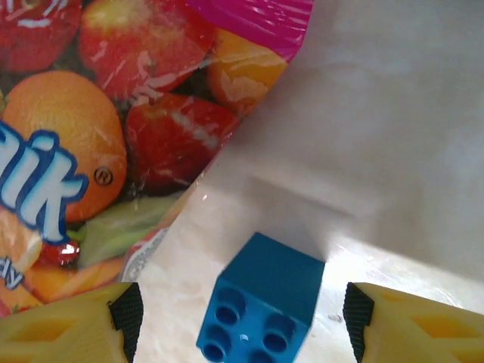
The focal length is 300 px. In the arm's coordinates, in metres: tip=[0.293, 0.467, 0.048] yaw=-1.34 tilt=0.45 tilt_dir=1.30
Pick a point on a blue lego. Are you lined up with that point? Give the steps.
Blue lego: at (260, 306)
Going straight down, the gripper lands at: (244, 297)
Error right in the image: about 0.007 m
Error up in the image: about -0.001 m
Image right, in the arm's axes = (cos(yaw), sin(yaw)) = (cos(-1.34), sin(-1.34)) = (0.229, -0.973)
Image up, in the arm's axes = (-sin(yaw), cos(yaw)) = (0.973, 0.229)
Move = error right * image right + error up * image up = 0.007 * (0.229, -0.973) + (-0.001) * (0.973, 0.229) = (0.001, -0.007) m
Target = tip + move = (0.293, 0.467) + (0.001, -0.007) = (0.294, 0.460) m
Length of the move = sqrt(0.001^2 + (-0.007)^2) = 0.007 m
Lined up (within 0.02 m)? 0.007 < 0.02, so yes
